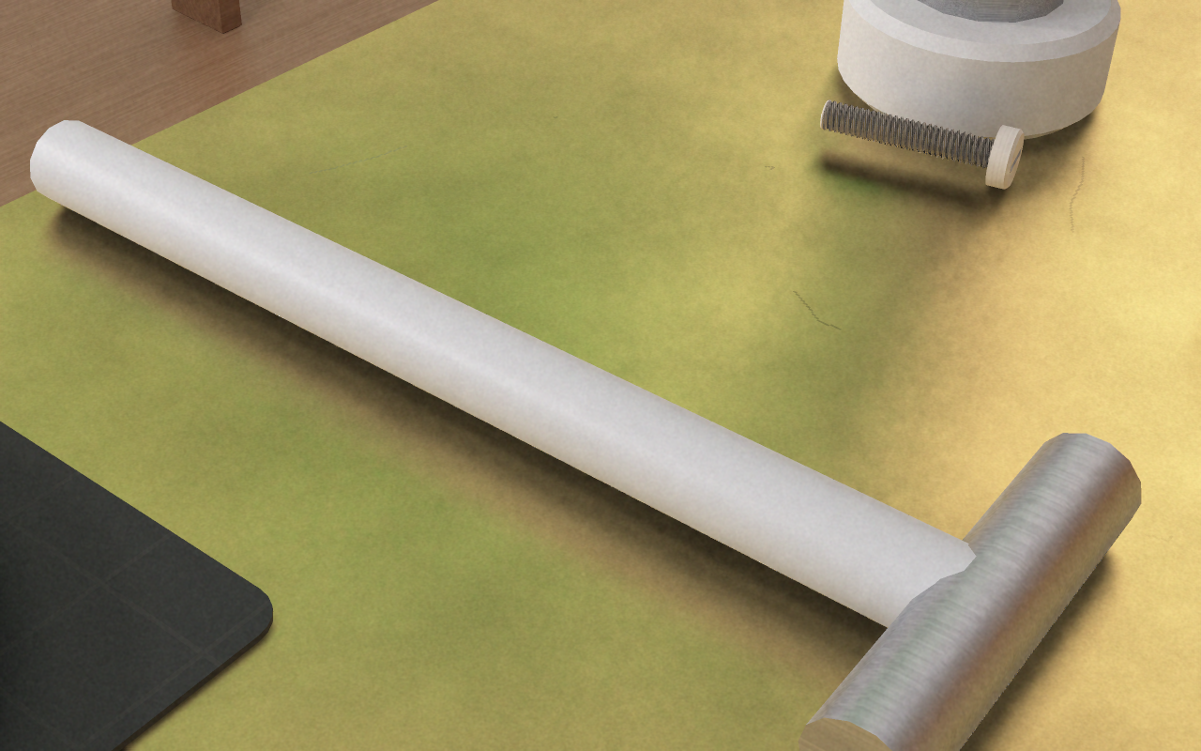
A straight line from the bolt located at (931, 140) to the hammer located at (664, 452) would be 18.6 centimeters long.
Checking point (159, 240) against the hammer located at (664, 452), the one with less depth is the hammer located at (664, 452).
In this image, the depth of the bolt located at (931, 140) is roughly 54.1 centimeters.
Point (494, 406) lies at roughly 43.0 centimeters from the camera.
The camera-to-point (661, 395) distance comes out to 45.8 centimeters.
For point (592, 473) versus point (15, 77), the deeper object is point (15, 77).
